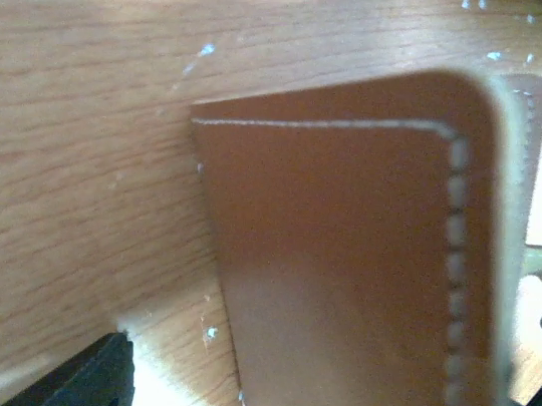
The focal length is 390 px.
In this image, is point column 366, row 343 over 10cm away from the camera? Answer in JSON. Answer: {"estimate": false}
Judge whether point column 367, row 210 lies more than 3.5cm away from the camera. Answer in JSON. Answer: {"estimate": true}
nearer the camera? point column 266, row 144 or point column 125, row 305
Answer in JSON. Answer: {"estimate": "point column 266, row 144"}
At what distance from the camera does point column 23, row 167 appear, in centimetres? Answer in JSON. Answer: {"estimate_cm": 7.6}
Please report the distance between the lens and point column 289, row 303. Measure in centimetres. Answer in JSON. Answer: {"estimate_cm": 7.9}
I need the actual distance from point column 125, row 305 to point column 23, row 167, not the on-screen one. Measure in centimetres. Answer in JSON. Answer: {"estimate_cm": 3.9}
